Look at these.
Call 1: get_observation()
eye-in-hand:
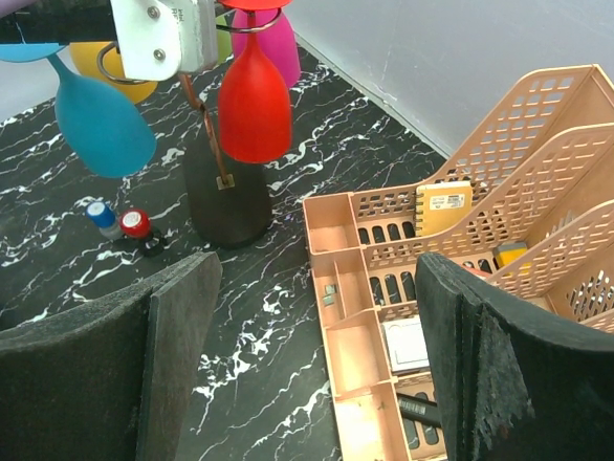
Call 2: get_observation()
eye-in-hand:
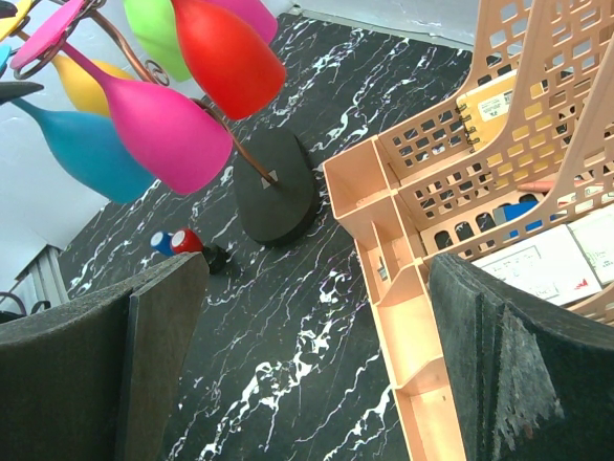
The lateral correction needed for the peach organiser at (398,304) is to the right.
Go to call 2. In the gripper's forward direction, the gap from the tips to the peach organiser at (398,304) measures 107 mm.
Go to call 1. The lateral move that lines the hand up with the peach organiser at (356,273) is 40 mm to the right.
